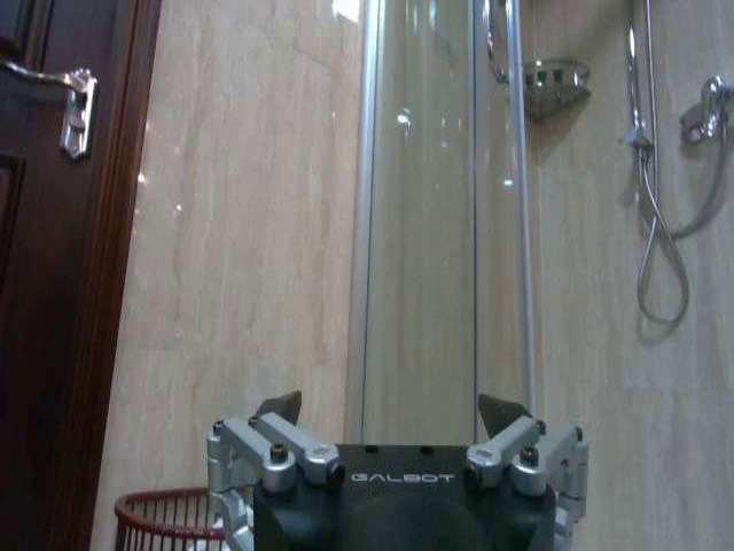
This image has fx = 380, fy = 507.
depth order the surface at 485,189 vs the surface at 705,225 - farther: The surface at 705,225.
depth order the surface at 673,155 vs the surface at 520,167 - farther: The surface at 673,155.
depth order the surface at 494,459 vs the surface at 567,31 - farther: The surface at 567,31.
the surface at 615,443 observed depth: 121.8 cm.
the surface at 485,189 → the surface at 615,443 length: 92.0 cm.
